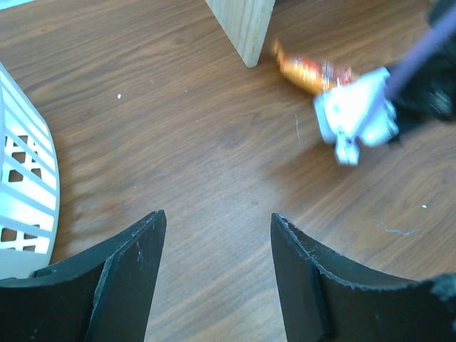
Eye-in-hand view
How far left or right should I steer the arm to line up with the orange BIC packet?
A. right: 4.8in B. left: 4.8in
A
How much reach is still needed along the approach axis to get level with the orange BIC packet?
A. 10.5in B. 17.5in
A
